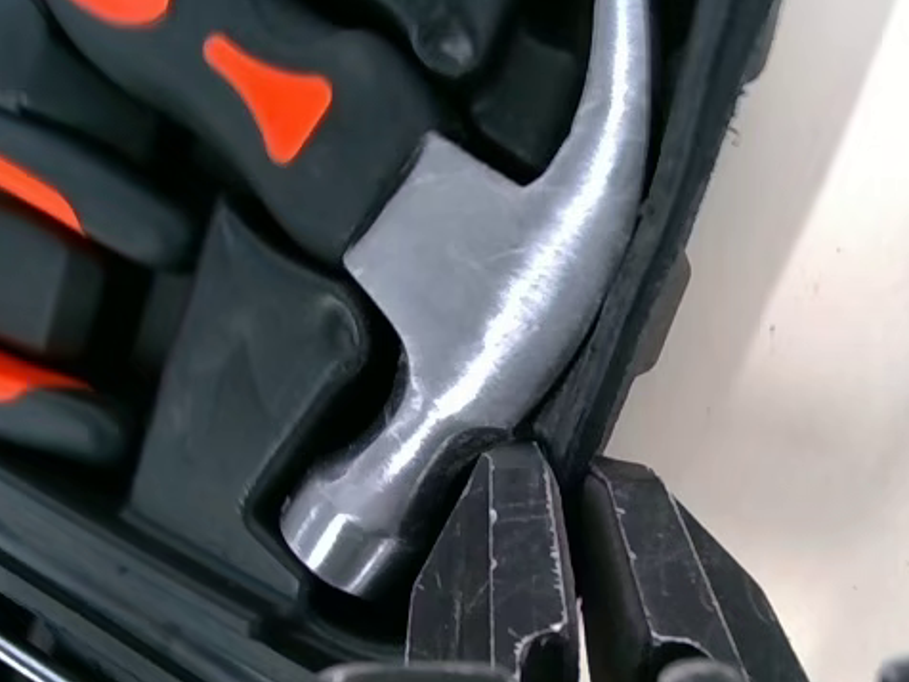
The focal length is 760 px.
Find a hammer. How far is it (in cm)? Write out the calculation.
Position in the image: (487, 270)
Endpoints: (290, 545), (648, 35)
Size in pixels = √((648 - 290)² + (545 - 35)²) = 623 px
Actual size ≈ 8.7 cm
Distance = focal length × actual size / size in pixels = 760 × 8.7 / 623 = 10.6 cm
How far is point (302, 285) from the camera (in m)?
0.115
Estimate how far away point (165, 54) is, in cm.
11.6
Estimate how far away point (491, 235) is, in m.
0.099
